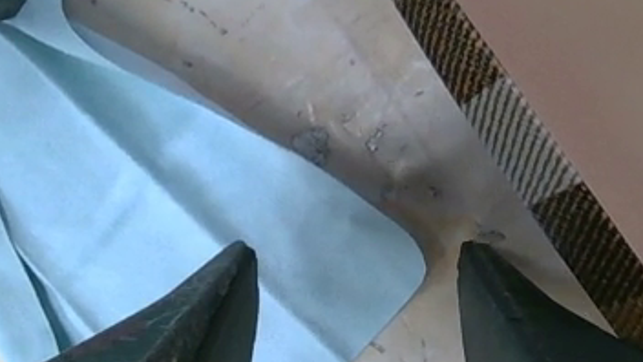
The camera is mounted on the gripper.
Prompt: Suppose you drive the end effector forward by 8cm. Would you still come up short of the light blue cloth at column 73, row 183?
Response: No

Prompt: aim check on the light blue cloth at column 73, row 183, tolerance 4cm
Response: No

